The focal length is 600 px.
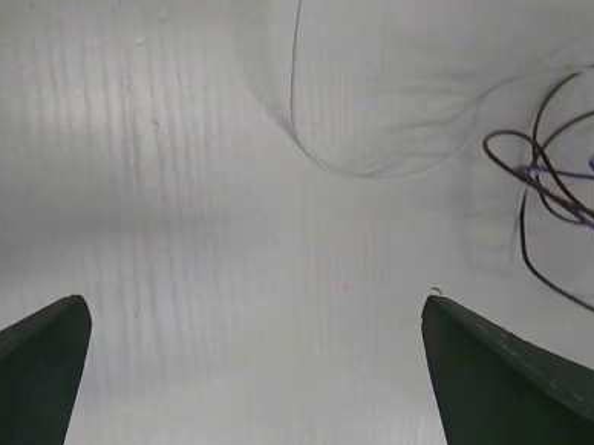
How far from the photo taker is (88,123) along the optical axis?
0.192 metres

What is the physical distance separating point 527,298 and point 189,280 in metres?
0.185

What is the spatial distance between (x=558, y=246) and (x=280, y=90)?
0.179m

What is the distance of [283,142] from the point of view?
0.748 feet

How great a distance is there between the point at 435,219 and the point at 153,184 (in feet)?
0.426

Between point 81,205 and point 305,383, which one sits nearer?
point 81,205

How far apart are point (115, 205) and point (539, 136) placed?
0.666 feet

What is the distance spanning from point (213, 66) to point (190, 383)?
11.8cm

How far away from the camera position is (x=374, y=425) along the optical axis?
0.279 m

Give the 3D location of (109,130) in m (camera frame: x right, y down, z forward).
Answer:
(-0.062, -0.030, 0.196)

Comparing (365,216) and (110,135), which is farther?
(365,216)

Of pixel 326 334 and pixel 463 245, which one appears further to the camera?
pixel 463 245

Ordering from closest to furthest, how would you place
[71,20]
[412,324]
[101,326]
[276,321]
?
[71,20] < [101,326] < [276,321] < [412,324]

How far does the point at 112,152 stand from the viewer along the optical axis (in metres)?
0.197

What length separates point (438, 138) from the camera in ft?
0.866

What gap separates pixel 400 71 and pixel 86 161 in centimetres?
13.0

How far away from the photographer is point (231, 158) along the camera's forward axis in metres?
0.219

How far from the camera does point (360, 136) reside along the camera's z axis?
244 millimetres

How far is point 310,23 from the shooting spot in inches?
8.85

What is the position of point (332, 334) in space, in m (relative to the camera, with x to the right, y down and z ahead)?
(0.015, 0.048, 0.256)

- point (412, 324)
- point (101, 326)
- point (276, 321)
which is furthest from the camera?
point (412, 324)

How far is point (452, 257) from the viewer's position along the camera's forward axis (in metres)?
0.281

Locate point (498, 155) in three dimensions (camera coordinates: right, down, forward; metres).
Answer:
(0.092, -0.031, 0.283)
